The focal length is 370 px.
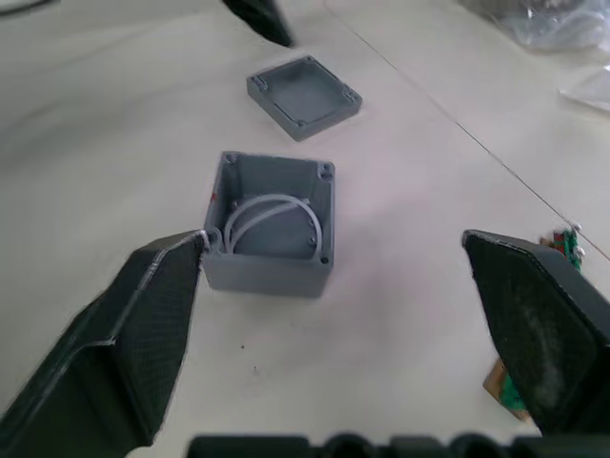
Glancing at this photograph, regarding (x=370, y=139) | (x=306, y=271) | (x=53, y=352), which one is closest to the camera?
(x=53, y=352)

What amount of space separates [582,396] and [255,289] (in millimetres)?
176

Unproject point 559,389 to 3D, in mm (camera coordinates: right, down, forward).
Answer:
(45, 29, 66)

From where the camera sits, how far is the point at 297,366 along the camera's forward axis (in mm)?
203

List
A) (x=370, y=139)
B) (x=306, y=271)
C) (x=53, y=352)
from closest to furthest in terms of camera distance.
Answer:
1. (x=53, y=352)
2. (x=306, y=271)
3. (x=370, y=139)

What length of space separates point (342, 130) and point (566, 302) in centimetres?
26.2

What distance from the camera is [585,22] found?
1.301 ft

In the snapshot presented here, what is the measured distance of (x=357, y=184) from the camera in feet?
0.91

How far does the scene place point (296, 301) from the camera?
224mm

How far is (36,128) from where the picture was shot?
28.6 cm

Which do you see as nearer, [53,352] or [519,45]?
[53,352]

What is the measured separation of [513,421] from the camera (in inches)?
7.57

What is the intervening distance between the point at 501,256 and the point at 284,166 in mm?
163

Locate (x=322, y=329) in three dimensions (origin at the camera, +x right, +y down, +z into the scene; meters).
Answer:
(0.010, 0.060, 0.215)

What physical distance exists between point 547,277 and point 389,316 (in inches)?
6.25

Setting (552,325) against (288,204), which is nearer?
(552,325)

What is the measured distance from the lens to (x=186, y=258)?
91 mm

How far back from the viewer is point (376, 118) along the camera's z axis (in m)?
0.32

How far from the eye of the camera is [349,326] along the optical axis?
0.712ft

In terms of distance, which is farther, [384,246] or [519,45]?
[519,45]

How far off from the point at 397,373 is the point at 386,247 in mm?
80

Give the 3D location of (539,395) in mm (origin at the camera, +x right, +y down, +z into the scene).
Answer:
(45, 32, 70)

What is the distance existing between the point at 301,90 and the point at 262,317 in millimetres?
209
